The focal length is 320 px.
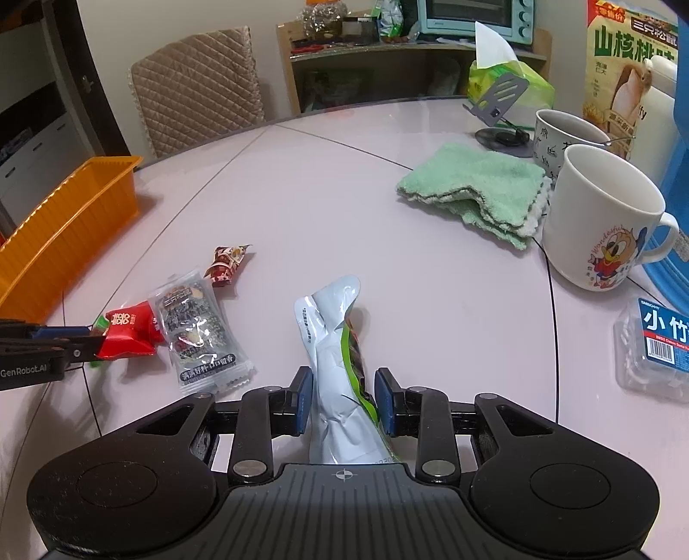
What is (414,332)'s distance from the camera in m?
0.193

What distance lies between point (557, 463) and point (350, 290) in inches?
4.90

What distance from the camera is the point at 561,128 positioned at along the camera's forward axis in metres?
0.257

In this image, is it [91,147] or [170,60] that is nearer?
[170,60]

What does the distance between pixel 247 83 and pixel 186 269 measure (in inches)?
34.65

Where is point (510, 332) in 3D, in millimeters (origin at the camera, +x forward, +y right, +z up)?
(184, 104, -22)

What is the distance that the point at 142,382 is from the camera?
0.189 m

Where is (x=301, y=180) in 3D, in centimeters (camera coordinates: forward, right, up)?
(32.1, -4.6, 12.3)

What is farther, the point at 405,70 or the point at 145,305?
the point at 405,70

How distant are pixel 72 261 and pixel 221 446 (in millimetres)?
292

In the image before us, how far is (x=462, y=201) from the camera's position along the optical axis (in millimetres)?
245

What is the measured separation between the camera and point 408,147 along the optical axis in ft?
1.138

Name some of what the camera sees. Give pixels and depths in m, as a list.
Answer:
- silver pouch (334,358): 0.140 m

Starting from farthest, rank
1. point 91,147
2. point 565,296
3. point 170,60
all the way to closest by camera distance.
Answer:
point 91,147 → point 170,60 → point 565,296

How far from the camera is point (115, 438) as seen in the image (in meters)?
0.055

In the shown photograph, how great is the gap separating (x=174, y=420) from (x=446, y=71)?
1210 mm

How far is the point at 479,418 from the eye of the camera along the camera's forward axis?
80mm

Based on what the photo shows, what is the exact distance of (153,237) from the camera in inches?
11.70
